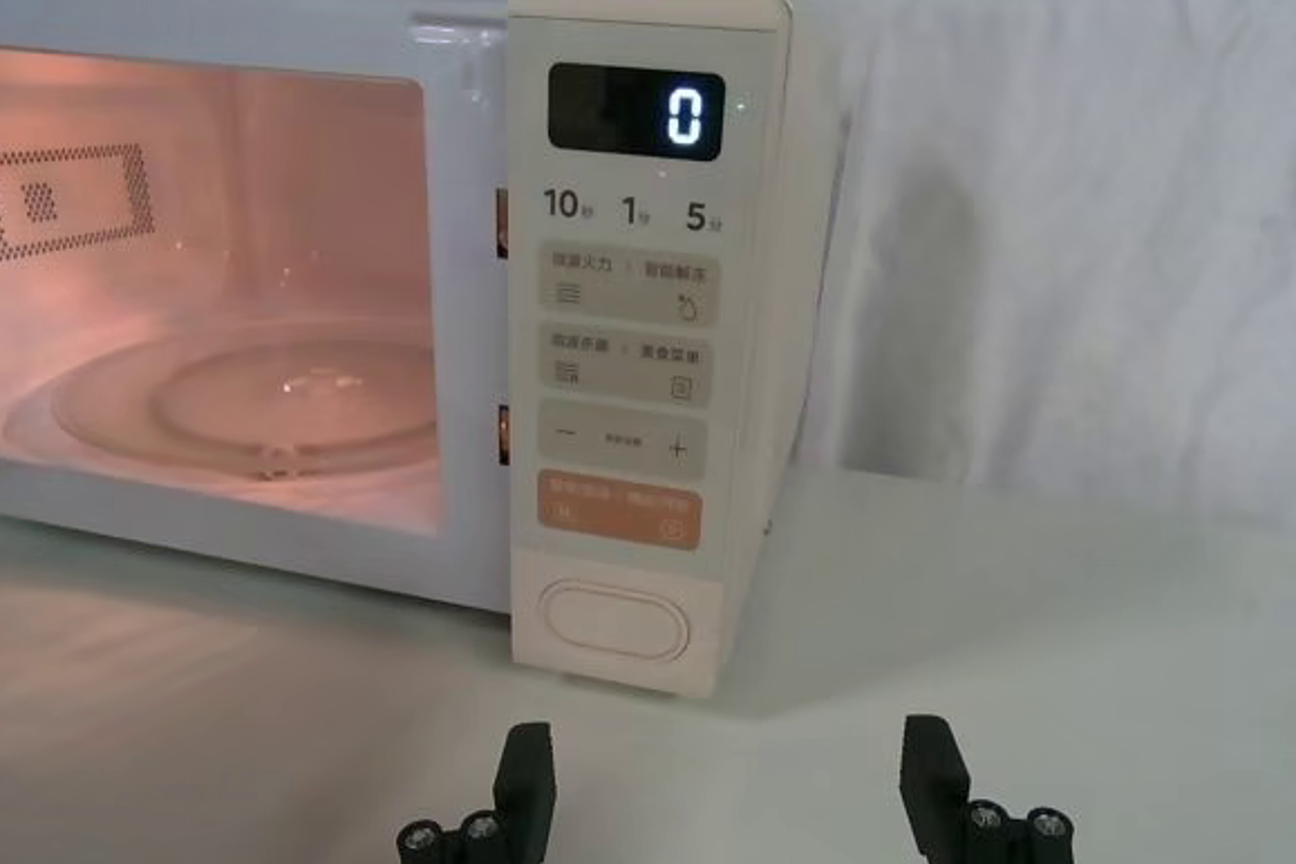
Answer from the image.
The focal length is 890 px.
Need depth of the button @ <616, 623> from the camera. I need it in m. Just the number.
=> 0.326
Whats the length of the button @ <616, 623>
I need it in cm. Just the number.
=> 5.6
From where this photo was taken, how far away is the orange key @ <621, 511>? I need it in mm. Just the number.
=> 306
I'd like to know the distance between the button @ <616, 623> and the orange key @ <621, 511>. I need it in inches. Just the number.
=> 1.9
